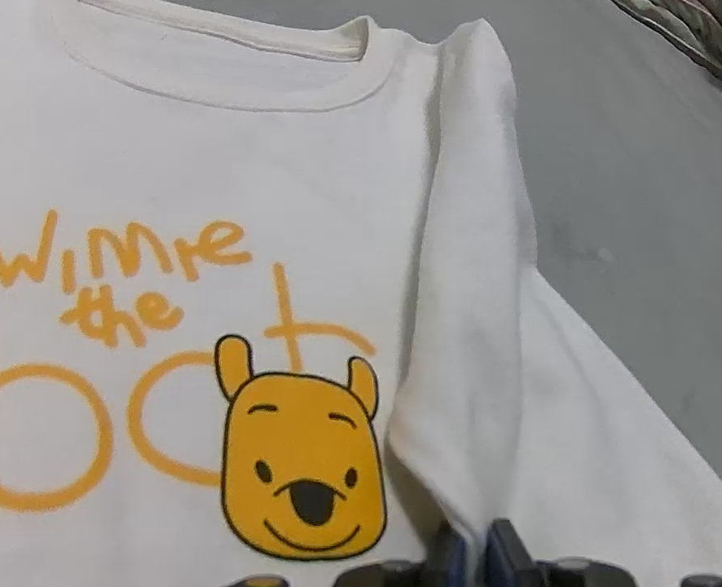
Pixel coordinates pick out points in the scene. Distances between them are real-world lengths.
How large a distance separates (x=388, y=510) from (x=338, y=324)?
57 millimetres

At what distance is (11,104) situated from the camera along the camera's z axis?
17.9 centimetres

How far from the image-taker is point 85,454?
0.126m

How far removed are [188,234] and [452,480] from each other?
0.104 m

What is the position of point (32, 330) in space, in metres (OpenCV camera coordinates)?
(-0.084, 0.006, 0.139)

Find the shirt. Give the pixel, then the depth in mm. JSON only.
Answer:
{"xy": [157, 227], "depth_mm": 174}

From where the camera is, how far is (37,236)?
6.11 inches

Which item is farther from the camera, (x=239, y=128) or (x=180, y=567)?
(x=239, y=128)

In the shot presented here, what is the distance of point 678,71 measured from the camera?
608mm

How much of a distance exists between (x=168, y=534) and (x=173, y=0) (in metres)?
0.239

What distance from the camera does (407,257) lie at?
0.679 feet

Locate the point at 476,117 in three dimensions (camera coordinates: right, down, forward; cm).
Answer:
(4.2, -6.9, 22.7)

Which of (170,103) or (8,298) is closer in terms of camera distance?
(8,298)

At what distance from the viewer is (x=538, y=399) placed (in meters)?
0.177

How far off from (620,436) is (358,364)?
90 mm

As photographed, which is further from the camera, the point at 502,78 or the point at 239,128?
the point at 502,78

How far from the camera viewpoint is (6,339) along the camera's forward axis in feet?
0.441

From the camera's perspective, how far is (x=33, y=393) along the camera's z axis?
0.425 feet
